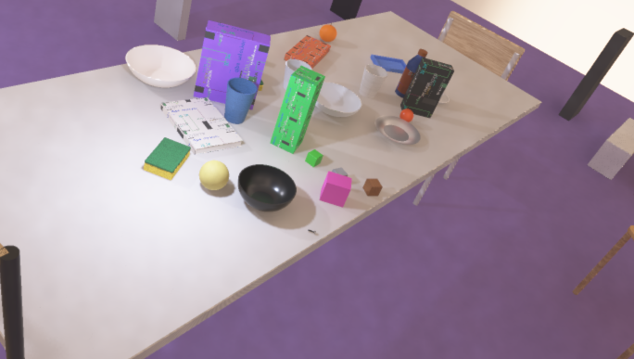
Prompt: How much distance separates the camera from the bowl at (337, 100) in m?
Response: 1.68

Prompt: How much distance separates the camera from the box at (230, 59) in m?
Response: 1.41

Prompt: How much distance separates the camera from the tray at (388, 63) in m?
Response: 2.01

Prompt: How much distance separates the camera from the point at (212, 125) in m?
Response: 1.37

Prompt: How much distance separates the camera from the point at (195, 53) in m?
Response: 1.66

